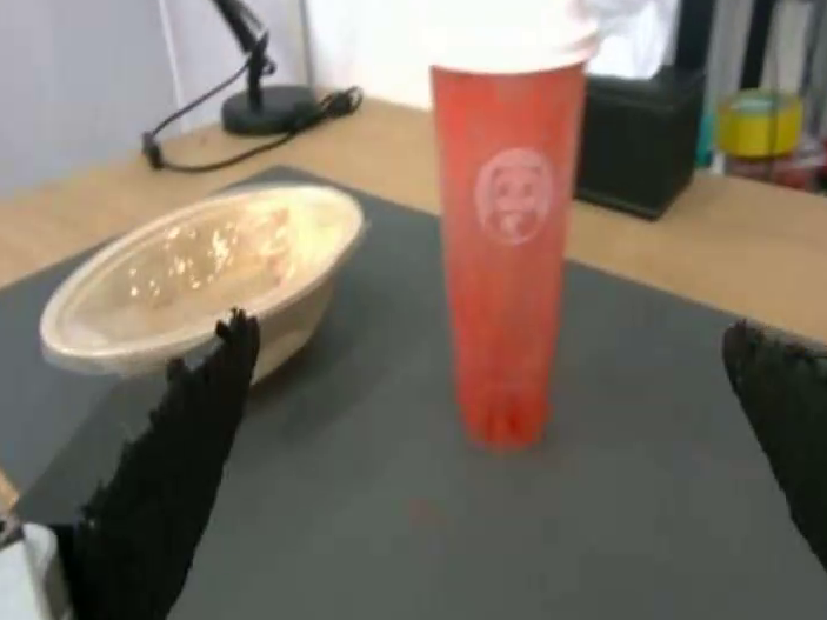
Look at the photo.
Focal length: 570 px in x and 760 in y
**Set the gripper width for the tall red cup at pixel (x=506, y=268): how wide is it?**
6.5 cm

**I'd like the distance from the camera to the tall red cup at pixel (x=506, y=268).**
28.8 cm

